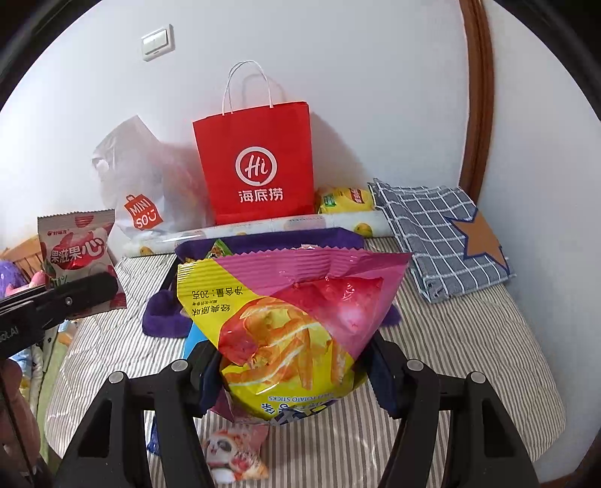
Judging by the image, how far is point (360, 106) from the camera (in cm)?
44.0

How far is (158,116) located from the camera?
426mm

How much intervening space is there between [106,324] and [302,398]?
18.36 inches

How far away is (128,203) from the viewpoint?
42.0cm

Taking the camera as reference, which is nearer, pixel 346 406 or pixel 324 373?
pixel 324 373

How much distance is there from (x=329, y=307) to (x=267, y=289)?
25mm

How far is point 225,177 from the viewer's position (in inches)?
17.47

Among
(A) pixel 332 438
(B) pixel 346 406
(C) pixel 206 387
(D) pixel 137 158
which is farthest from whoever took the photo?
(D) pixel 137 158

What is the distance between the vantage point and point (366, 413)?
21.4 centimetres

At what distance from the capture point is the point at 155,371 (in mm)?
265

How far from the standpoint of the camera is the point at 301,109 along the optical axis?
0.346m

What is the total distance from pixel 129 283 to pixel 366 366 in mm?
521

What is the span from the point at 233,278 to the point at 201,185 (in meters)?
0.517

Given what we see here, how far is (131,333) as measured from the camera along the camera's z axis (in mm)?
316

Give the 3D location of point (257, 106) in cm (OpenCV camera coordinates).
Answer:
(-9.0, -35.3, 43.8)

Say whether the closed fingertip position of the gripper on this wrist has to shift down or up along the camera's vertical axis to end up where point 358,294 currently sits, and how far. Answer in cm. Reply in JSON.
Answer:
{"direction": "up", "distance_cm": 2.4}

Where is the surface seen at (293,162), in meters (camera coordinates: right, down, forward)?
(-0.007, -0.190, 0.420)

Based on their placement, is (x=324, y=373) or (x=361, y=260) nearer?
(x=324, y=373)

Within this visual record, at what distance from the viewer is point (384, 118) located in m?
0.456

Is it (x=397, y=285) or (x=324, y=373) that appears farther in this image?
(x=397, y=285)

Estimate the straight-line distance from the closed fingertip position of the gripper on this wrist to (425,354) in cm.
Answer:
23.9

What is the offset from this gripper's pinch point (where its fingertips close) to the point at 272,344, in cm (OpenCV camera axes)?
(-0.9, -0.8, -5.5)

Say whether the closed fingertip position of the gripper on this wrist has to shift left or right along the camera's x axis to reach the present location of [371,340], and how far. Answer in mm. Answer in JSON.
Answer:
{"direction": "right", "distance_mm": 30}

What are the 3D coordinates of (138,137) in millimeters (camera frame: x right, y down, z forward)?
(-325, -253, 341)

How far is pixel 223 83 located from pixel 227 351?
55.9 cm

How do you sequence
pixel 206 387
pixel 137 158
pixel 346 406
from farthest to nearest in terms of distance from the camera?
pixel 137 158
pixel 346 406
pixel 206 387

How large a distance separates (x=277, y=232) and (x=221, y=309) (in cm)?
37.3
